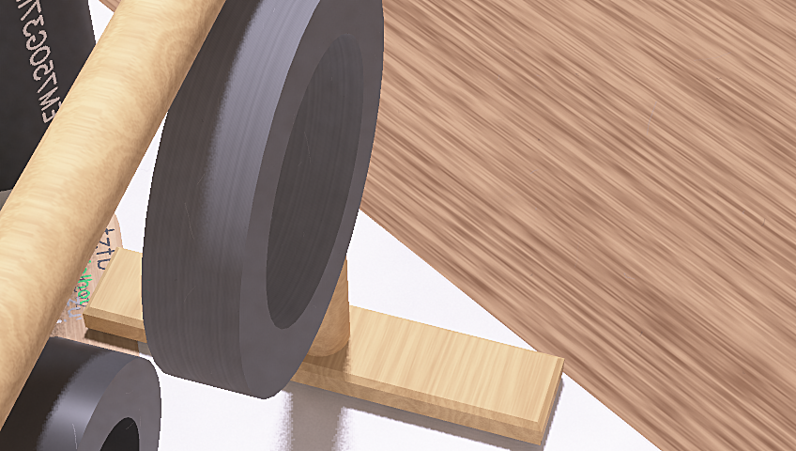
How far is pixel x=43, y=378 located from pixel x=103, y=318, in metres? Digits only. 0.265
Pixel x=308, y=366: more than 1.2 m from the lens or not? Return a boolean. false
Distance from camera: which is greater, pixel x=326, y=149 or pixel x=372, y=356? pixel x=372, y=356
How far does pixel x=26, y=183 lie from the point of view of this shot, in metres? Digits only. 0.362
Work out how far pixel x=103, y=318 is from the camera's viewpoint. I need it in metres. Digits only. 0.628
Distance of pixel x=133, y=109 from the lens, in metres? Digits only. 0.376
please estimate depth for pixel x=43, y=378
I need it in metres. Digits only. 0.364
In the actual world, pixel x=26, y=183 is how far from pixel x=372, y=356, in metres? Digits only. 0.266
